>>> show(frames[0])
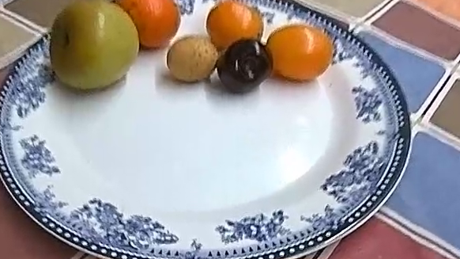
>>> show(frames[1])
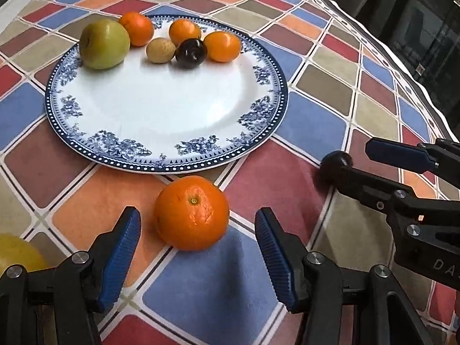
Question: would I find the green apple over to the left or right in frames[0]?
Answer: Left

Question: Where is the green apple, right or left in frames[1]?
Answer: Left

